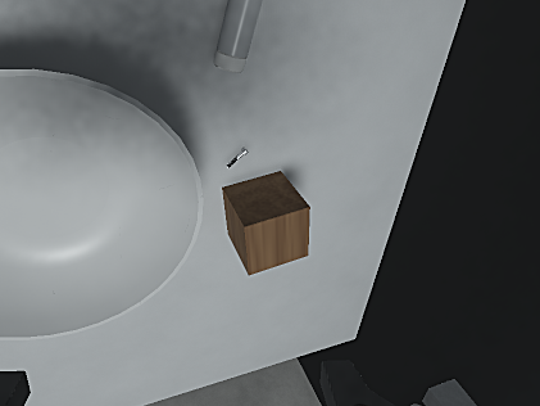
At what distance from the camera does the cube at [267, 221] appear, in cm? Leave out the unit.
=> 26.6
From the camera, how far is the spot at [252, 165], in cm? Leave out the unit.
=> 29.4
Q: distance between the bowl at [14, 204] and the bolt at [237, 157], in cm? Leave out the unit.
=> 14.5
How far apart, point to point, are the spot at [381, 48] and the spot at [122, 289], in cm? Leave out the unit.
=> 24.2
